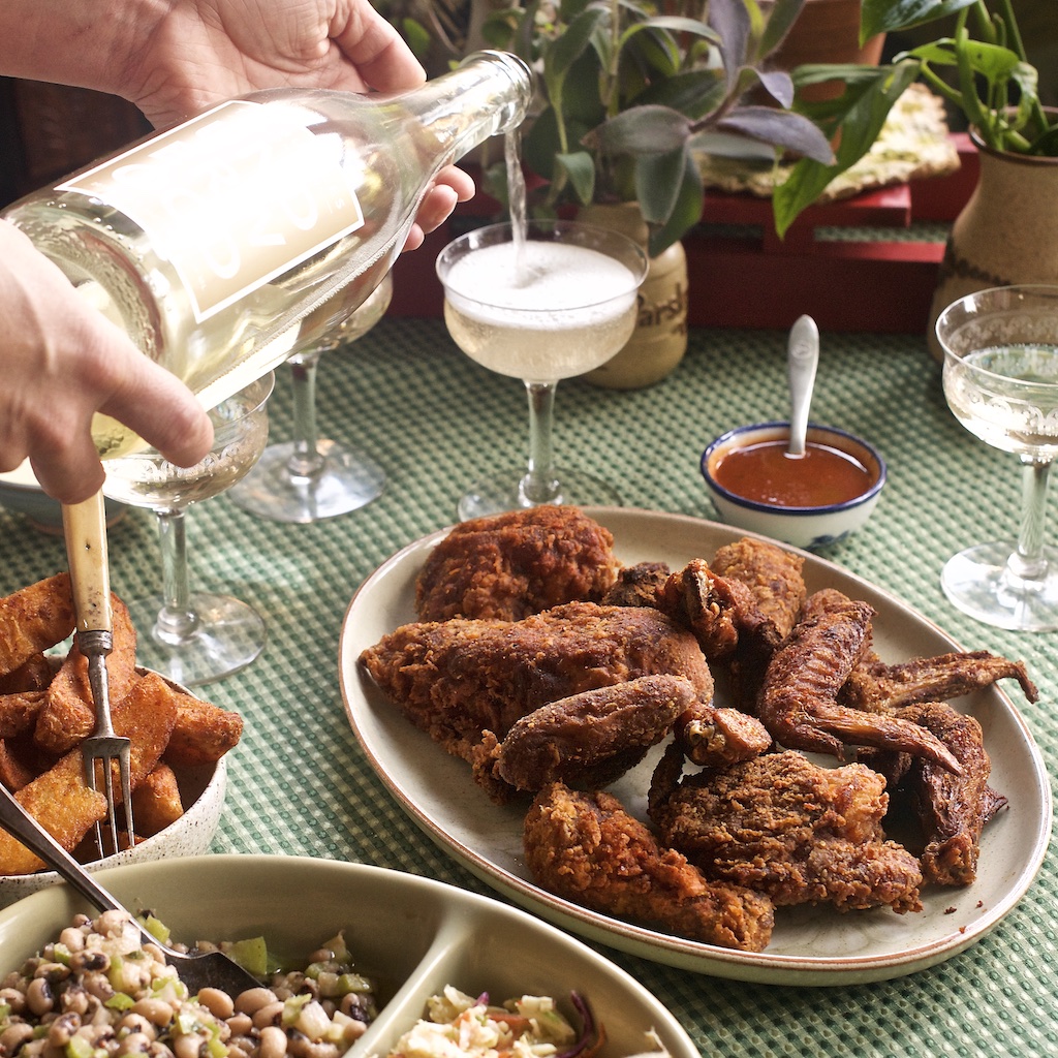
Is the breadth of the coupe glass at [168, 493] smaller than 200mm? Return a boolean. true
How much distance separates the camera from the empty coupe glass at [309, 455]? 1202mm
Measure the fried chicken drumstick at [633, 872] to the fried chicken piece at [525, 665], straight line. 124mm
